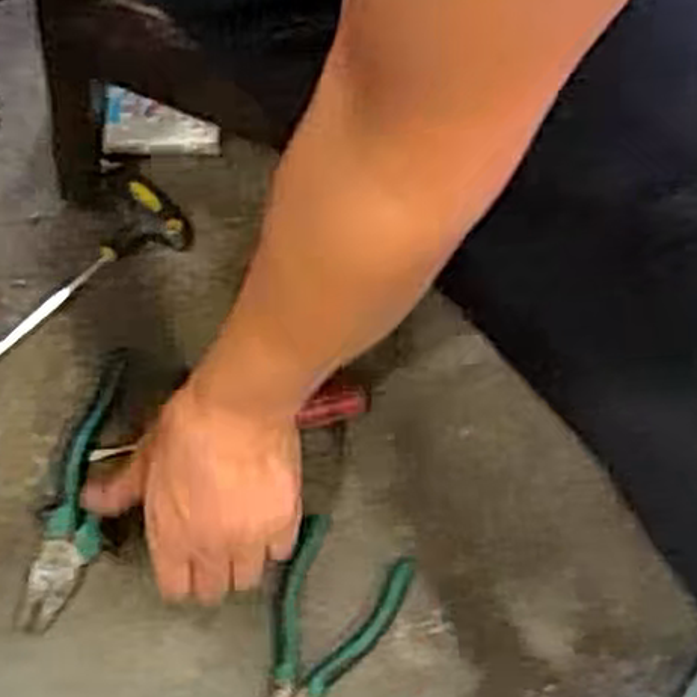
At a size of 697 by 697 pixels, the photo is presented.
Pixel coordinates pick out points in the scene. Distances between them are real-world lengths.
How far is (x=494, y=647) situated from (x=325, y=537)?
13.1cm

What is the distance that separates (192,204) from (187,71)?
0.183 m

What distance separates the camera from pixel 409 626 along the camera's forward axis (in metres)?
0.713

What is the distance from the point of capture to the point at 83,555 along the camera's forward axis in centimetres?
69.3

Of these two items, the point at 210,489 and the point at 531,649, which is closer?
the point at 210,489

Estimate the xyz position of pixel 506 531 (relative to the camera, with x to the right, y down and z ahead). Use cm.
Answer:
(10.5, 12.3, 74.4)

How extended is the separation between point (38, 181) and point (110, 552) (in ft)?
0.923

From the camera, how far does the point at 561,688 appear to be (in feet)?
2.348

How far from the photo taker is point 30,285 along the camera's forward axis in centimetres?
76.8

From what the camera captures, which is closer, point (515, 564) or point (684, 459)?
point (684, 459)

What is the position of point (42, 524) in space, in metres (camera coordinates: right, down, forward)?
(-0.201, 0.116, 0.707)

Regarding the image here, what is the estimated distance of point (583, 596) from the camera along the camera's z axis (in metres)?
0.735

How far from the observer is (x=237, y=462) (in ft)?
1.948

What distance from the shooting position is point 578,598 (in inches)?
28.92

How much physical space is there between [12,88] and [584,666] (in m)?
0.577

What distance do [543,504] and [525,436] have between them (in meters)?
0.047

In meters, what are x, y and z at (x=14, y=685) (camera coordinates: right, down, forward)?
(-0.209, 0.212, 0.671)

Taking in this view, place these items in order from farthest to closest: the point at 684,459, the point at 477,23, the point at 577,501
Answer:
the point at 577,501 → the point at 684,459 → the point at 477,23

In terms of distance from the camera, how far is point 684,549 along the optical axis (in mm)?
490

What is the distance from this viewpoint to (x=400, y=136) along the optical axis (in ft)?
1.167

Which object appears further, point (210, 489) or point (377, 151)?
point (210, 489)

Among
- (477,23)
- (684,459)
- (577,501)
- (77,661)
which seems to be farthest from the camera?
(577,501)
